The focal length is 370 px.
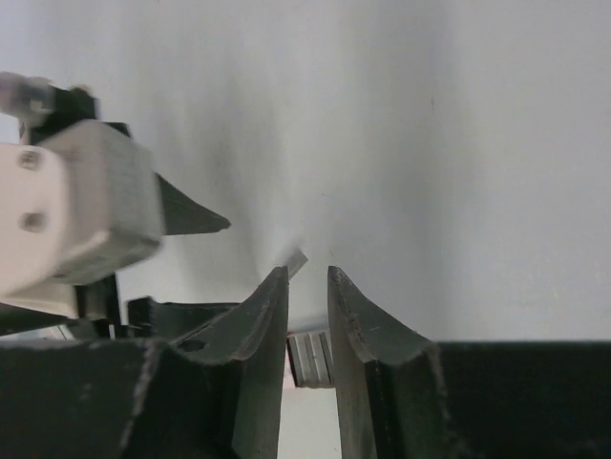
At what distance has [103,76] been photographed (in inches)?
15.34

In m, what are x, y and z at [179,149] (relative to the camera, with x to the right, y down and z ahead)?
(-0.118, -0.075, 0.340)

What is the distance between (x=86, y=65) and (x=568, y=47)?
443mm

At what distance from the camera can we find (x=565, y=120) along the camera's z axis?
0.198 meters

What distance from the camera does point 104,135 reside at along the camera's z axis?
0.376 ft

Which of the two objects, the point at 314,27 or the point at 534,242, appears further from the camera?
the point at 314,27

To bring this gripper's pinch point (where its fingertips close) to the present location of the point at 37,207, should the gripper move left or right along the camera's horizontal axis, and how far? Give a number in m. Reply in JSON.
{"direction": "left", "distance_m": 0.077}

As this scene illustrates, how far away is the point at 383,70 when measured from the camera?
24.5 cm

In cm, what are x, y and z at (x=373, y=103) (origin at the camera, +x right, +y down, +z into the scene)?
(4.3, -8.6, 24.9)

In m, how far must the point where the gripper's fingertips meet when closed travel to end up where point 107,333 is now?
0.105

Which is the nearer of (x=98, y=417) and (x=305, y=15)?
(x=98, y=417)

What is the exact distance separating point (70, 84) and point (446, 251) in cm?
44.1

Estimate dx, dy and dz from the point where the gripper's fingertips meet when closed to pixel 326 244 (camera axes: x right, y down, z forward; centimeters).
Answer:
(1.3, -0.8, 12.3)

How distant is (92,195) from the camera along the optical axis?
0.352ft

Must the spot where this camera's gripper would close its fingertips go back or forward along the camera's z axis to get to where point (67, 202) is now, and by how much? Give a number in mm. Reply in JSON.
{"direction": "back", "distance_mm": 44}

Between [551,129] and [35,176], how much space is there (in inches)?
9.25

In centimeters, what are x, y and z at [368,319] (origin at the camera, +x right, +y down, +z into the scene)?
(1.4, 2.1, 9.0)

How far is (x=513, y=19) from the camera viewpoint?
20.7 cm

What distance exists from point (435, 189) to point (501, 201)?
0.038 meters

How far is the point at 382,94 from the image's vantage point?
0.246m

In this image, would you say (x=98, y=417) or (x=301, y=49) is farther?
(x=301, y=49)

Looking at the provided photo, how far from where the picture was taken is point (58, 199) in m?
0.105

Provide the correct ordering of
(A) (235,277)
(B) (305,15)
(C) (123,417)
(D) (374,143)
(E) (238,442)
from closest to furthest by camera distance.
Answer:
(C) (123,417) → (E) (238,442) → (D) (374,143) → (B) (305,15) → (A) (235,277)

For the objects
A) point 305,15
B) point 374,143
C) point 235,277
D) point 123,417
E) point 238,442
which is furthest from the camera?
point 235,277

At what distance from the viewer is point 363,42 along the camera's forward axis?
9.87 inches

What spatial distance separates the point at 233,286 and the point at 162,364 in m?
0.289

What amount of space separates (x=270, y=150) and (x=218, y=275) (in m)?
0.117
